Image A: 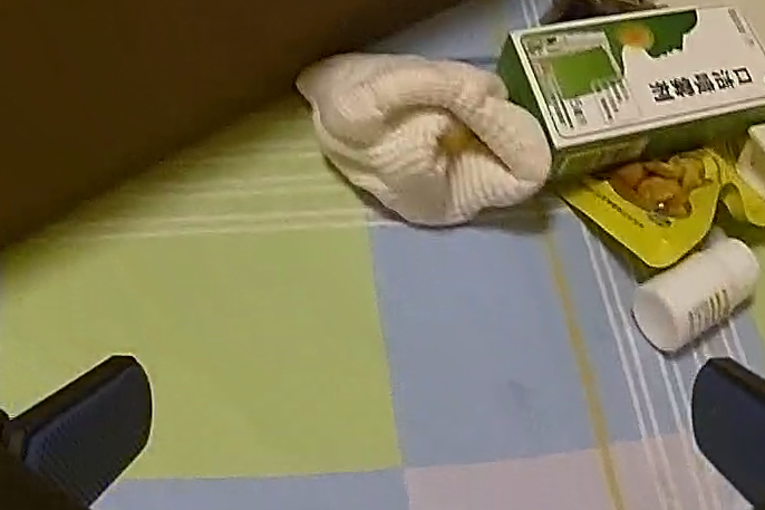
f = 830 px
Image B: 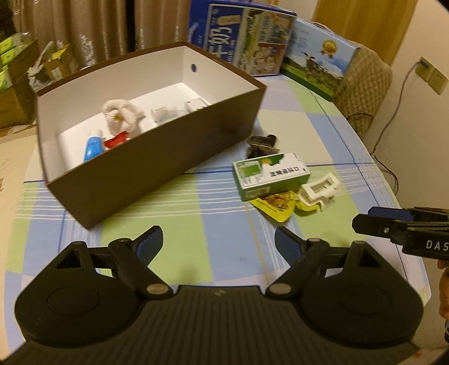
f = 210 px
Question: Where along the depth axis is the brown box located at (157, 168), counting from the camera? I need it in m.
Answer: Estimated at 0.278 m.

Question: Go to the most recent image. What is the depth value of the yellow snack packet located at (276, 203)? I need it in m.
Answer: I'd estimate 0.302 m.

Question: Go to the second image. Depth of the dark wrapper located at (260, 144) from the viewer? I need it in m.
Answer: It's 0.344 m away.

